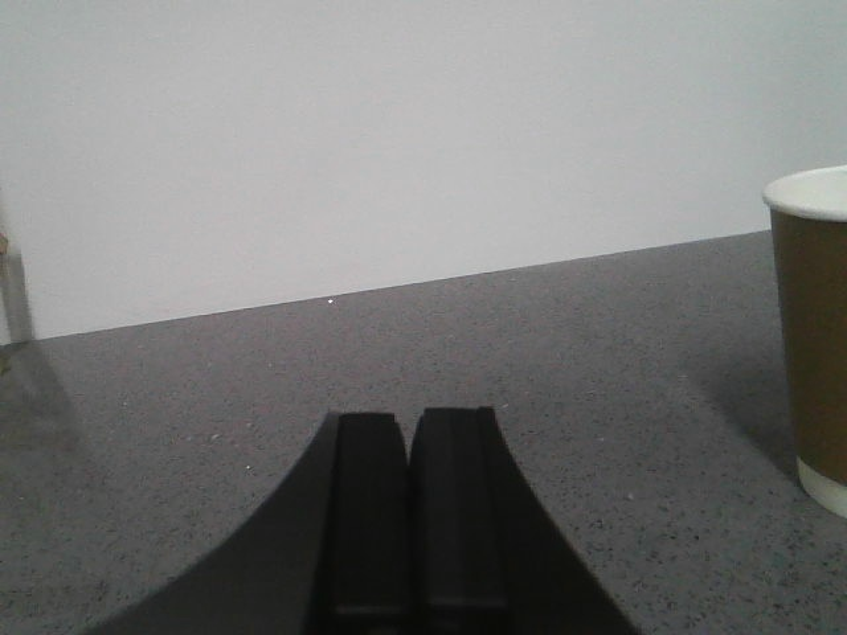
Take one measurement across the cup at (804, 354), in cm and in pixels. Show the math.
Actual size: about 13.9 cm
Opposite edges: (804, 172), (804, 488)
Size in pixels = 488 - 172 = 316 px
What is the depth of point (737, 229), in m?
0.648
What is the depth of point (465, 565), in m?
0.076
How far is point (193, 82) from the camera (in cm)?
61.5
